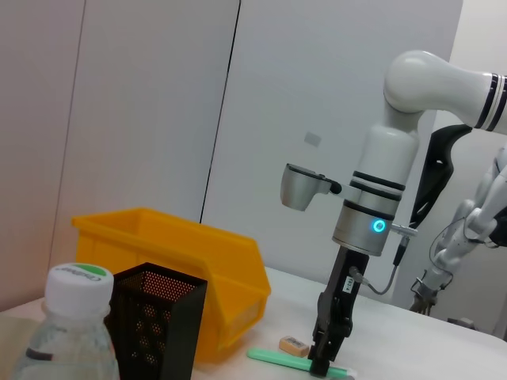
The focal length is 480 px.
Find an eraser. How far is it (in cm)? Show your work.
Position in the image: (294, 345)
Endpoints: (280, 341), (308, 352)
Span in pixels = √((308 − 280)² + (352 − 341)²) = 30 px
Physical span ≈ 3.6 cm
Distance = focal length × physical span ÷ span in pixels = 480 × 3.6 ÷ 30 = 57.6 cm
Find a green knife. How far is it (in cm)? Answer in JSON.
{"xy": [274, 359], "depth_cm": 56.6}
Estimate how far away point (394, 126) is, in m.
0.544
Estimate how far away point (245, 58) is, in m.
0.957
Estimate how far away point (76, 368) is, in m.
0.234
